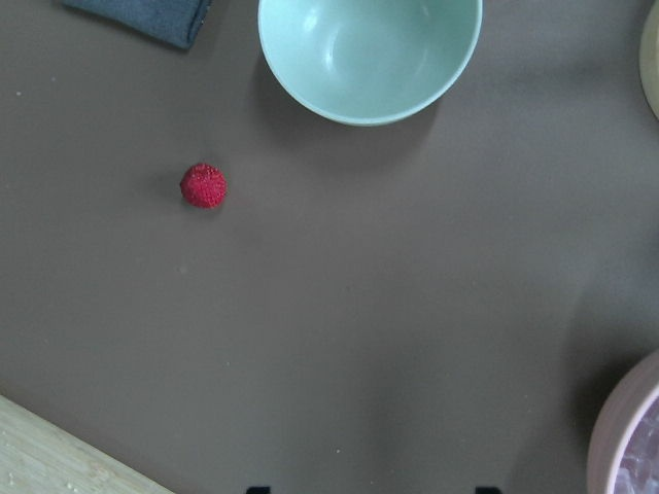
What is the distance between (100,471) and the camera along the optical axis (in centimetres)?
34.4

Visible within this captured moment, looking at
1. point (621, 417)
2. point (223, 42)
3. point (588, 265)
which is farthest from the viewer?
point (223, 42)

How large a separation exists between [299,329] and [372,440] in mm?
93

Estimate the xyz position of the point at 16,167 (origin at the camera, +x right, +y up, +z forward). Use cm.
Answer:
(-24.5, 6.1, 37.1)

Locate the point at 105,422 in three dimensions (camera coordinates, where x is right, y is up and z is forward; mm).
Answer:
(-170, -134, 358)

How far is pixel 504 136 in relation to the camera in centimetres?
32.8

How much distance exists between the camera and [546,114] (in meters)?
0.325

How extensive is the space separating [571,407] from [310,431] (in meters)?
0.179

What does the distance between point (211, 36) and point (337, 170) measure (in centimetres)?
13.9

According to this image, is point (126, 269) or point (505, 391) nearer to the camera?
point (505, 391)

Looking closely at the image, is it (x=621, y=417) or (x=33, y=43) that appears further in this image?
(x=33, y=43)

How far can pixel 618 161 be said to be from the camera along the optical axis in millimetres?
319

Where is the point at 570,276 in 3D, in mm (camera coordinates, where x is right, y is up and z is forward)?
(162, -21, 321)

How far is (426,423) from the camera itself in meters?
0.331

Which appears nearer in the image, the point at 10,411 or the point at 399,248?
the point at 399,248

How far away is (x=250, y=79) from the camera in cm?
35.0

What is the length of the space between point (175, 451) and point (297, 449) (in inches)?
3.60

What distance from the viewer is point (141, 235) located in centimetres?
35.8

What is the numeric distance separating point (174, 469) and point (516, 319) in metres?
0.270

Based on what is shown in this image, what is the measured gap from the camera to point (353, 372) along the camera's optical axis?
0.338m

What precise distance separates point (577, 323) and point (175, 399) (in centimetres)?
28.9

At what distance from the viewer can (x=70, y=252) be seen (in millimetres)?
364

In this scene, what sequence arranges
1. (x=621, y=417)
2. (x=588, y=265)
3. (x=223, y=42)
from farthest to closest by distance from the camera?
(x=223, y=42) → (x=588, y=265) → (x=621, y=417)
